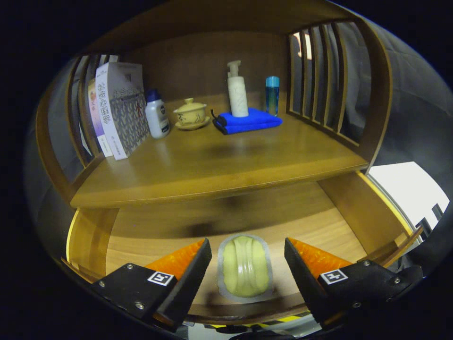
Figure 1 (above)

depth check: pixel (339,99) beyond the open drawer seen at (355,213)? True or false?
true

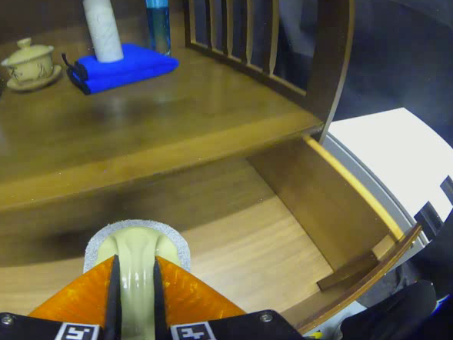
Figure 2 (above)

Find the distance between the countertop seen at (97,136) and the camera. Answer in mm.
The camera is separated from the countertop seen at (97,136) by 197 mm.

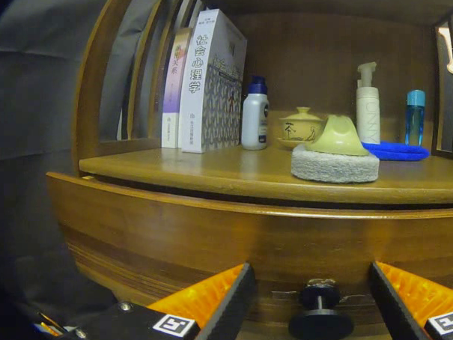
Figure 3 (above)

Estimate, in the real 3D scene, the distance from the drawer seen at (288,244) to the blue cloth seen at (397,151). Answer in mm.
As the crow flies, the drawer seen at (288,244) to the blue cloth seen at (397,151) is 275 mm.

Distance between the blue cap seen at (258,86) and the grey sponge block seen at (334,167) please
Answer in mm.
The actual distance between the blue cap seen at (258,86) and the grey sponge block seen at (334,167) is close to 263 mm.

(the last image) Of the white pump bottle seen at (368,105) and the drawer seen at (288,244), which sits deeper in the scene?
Looking at the white pump bottle seen at (368,105) and the drawer seen at (288,244), the one further back is the white pump bottle.

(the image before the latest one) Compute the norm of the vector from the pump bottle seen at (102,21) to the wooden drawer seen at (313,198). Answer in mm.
The vector from the pump bottle seen at (102,21) to the wooden drawer seen at (313,198) has a length of 379 mm.

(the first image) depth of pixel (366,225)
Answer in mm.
Measured from the camera, pixel (366,225) is 150 mm away.

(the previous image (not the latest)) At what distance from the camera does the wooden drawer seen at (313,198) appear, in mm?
The distance between the lens and the wooden drawer seen at (313,198) is 263 mm.

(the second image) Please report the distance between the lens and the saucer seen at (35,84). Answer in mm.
Looking through the camera, the saucer seen at (35,84) is about 246 mm away.

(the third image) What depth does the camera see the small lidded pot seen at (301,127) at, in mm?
The scene depth at the small lidded pot seen at (301,127) is 376 mm.

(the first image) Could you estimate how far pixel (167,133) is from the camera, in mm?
In camera coordinates, pixel (167,133) has a depth of 351 mm.

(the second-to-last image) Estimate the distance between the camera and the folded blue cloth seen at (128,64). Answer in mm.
The distance from the camera to the folded blue cloth seen at (128,64) is 293 mm.

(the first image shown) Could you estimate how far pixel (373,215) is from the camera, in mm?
From the lens, pixel (373,215) is about 138 mm away.

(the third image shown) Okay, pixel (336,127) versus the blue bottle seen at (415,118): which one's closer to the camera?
Of pixel (336,127) and the blue bottle seen at (415,118), the lower depth value goes to pixel (336,127).

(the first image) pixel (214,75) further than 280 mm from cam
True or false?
true

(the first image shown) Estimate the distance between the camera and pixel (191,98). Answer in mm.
Pixel (191,98) is at a depth of 333 mm.

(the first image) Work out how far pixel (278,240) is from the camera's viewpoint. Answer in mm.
Pixel (278,240) has a depth from the camera of 204 mm.

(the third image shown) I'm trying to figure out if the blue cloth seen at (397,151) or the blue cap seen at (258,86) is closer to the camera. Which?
Between the blue cloth seen at (397,151) and the blue cap seen at (258,86), the one closer to the camera is the blue cloth.

